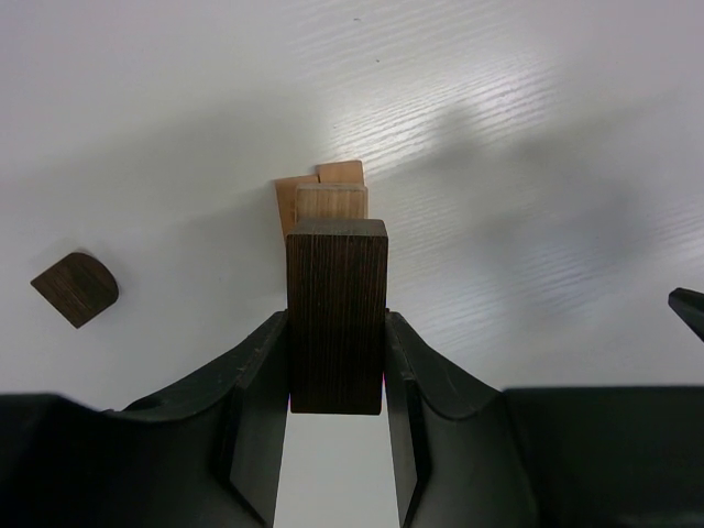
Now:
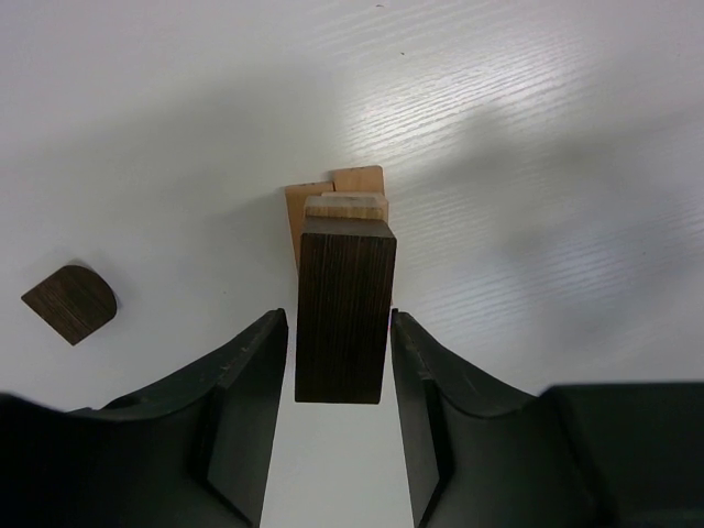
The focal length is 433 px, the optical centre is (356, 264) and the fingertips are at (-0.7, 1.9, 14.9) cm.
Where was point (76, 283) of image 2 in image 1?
[82, 269]
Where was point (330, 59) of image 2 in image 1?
[313, 66]
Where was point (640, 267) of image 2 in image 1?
[595, 251]
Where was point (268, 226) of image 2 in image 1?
[260, 216]
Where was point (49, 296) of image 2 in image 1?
[57, 281]
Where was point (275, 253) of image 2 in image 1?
[267, 240]
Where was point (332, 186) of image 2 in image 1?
[318, 178]
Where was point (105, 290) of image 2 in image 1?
[107, 277]
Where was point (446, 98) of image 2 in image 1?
[417, 100]
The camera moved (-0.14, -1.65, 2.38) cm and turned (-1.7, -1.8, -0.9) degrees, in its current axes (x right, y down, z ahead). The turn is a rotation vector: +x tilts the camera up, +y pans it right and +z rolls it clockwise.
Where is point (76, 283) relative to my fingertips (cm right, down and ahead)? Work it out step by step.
Match in image 1: (82, 269)
Lens distortion: small
Without the rotation = (82, 269) rotated by (1.7, 1.8, 0.9) degrees = (101, 252)
Shift in y = 252 - 283 = -31 px
Pixels from centre = 252 - 264 = -12 px
Depth = (focal length * move down - pixels from centre * move ahead) / shift = (433 * (-1.65) - (-12) * 2.38) / (-31) = (-714.45 - (-28.56)) / (-31) = -685.89 / (-31) = 22.1 cm
Right of the camera ≈ -14.5 cm
Down from the camera ≈ 1.0 cm
Offset = (right, down, depth) - fingertips = (-14.5, 1.0, 22.1) - (-0.7, 1.9, 14.9) = (-13.8, -0.9, 7.2) cm
Between the fingers? no
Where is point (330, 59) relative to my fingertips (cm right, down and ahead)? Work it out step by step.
Match in image 1: (313, 66)
Lens distortion: small
Without the rotation = (313, 66) rotated by (1.7, 1.8, 0.9) degrees = (329, 50)
Shift in y = 50 - 59 = -9 px, too small to triangulate
Estimated depth ≈ 21.0 cm
Right of the camera = (x - centre x) * depth / focal length = (330 - 356) * 21.0 / 433 = -1.3 cm
Down from the camera = (y - centre y) * depth / focal length = (59 - 264) * 21.0 / 433 = -9.9 cm
Offset = (right, down, depth) - fingertips = (-1.3, -9.9, 21.0) - (-0.7, 1.9, 14.9) = (-0.6, -11.8, 6.1) cm
Between the fingers? no
